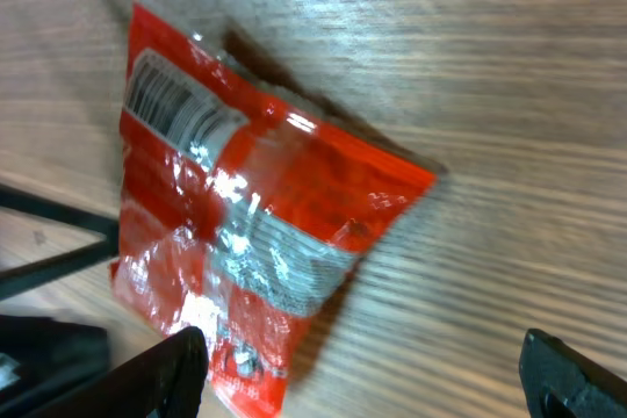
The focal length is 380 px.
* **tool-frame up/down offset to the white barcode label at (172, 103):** 0.051 meters up
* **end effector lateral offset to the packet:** 0.030 meters to the left
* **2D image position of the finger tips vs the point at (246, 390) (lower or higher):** Higher
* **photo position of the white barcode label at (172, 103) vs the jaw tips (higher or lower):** Higher
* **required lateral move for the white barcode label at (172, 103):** Left
